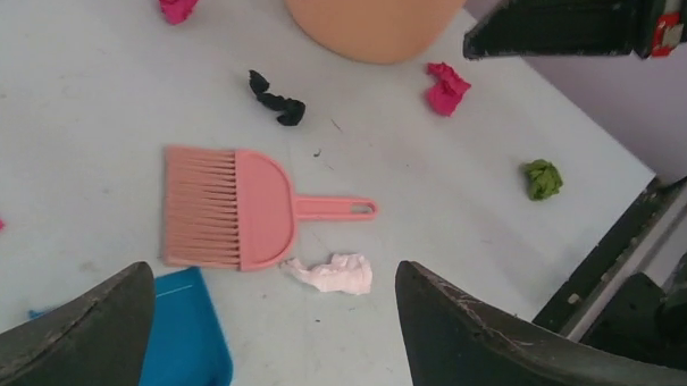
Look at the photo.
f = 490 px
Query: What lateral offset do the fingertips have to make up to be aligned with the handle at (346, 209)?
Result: 6.8 centimeters right
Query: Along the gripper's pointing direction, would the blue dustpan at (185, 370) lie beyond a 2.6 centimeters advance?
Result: yes
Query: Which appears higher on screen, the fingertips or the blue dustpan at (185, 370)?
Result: the fingertips
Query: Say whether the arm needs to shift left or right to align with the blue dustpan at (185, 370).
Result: left
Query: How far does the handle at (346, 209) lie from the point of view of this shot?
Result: 46.0 centimeters
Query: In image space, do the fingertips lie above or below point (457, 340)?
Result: above
